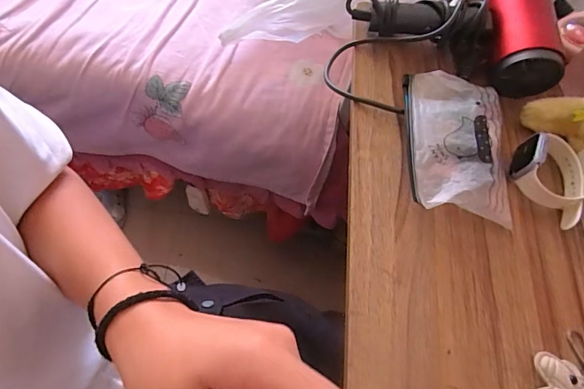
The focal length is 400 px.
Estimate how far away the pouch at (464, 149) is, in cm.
40.4
